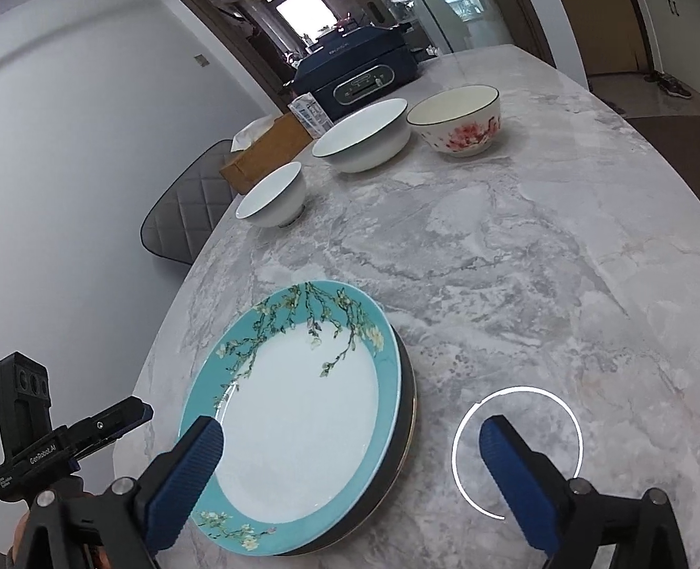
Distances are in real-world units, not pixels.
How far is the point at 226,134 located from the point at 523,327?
1.681 metres

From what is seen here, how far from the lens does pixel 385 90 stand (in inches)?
27.50

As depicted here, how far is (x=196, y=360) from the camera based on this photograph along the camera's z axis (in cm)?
38.2

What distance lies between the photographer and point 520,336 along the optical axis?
0.598 feet

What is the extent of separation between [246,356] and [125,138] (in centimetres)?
120.6

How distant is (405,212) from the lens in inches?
13.04

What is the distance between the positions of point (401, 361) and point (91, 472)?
102.4cm

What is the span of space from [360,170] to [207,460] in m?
0.403

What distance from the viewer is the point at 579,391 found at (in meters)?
0.140

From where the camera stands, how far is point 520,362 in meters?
0.172

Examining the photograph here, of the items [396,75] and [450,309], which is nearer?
[450,309]

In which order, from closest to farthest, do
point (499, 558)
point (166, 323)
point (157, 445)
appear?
point (499, 558), point (157, 445), point (166, 323)

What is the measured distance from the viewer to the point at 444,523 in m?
0.133

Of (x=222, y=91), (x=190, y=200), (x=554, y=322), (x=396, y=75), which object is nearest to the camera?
(x=554, y=322)

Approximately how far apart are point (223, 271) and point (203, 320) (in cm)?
10.2

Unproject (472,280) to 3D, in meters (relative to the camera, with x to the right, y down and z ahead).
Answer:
(0.092, -0.005, 0.232)

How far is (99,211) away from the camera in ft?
2.703

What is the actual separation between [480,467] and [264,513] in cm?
14.2

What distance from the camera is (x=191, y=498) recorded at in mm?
74

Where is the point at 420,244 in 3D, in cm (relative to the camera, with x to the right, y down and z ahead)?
(6.4, -3.8, 28.8)

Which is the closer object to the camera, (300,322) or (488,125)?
(300,322)

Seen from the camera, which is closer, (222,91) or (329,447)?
(329,447)

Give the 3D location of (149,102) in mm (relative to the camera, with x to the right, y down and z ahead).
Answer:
(-860, -832, 1040)
